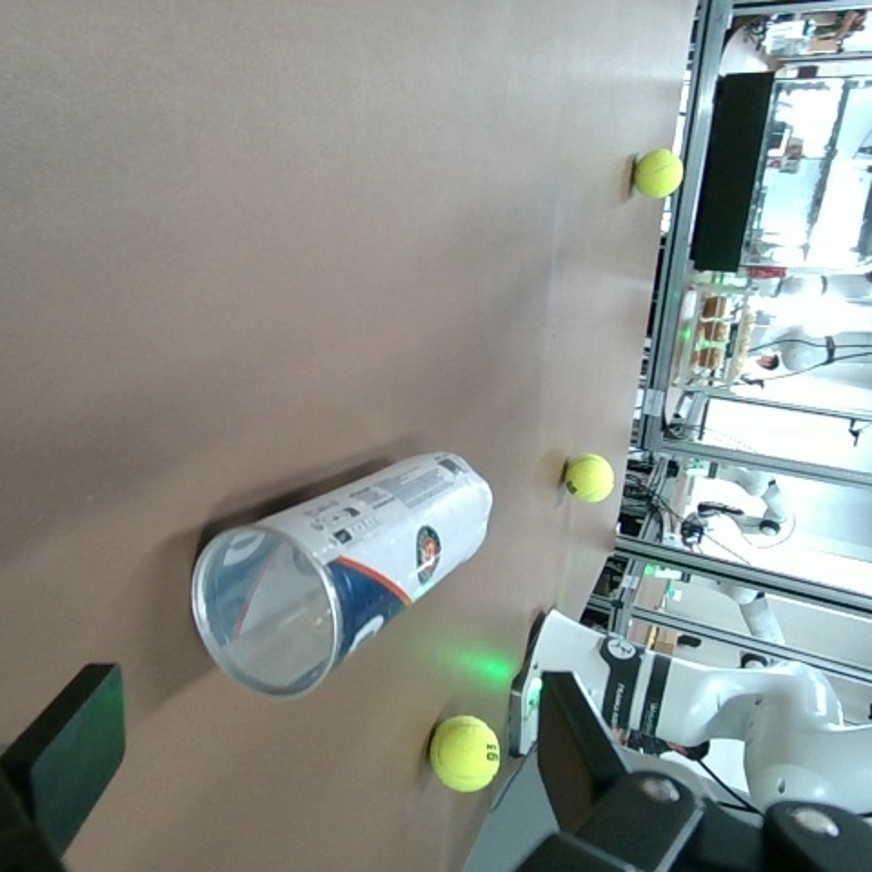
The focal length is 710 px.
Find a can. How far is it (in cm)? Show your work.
Location: (373, 564)
Edge pixels: (296, 506), (390, 619)
Apparent size = √((390 - 296)² + (619 - 506)²) = 147 px
True size ≈ 6.9 cm
Distance = focal length · true size / apparent size = 710 · 6.9 / 147 = 33.3 cm
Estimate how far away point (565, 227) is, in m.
0.751
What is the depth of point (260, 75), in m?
0.288
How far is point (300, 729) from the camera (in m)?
0.429
